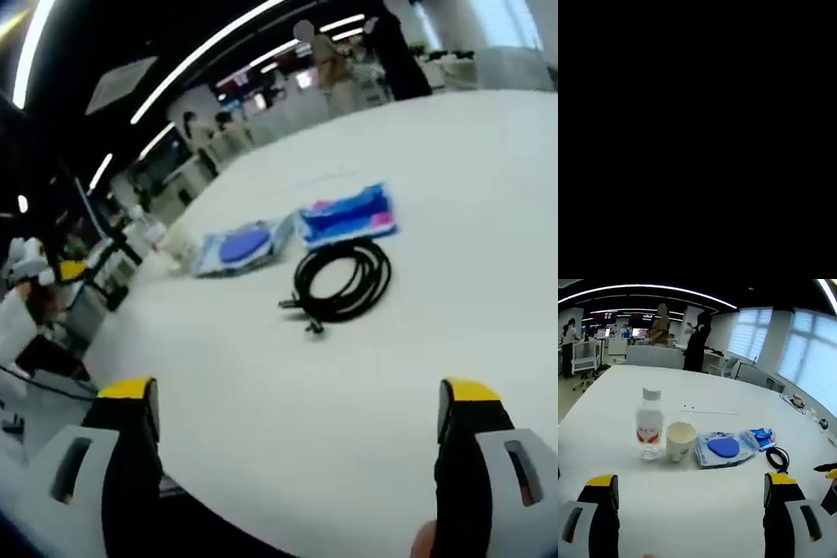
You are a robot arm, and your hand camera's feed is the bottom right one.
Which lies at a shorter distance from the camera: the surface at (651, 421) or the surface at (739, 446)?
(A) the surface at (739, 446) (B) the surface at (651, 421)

B

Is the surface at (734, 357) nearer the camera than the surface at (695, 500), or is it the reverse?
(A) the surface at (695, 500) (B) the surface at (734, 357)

A

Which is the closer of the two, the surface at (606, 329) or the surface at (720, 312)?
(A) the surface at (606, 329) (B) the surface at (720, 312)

A

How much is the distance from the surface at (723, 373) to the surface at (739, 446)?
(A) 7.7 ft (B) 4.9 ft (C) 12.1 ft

A

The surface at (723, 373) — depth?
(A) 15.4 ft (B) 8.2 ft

B

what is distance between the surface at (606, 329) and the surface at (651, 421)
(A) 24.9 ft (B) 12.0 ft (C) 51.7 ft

B

